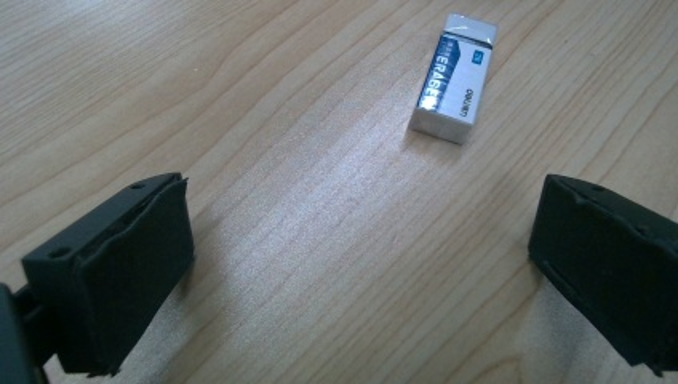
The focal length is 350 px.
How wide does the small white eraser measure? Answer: 0.017 metres
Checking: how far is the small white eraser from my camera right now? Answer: 0.105 metres
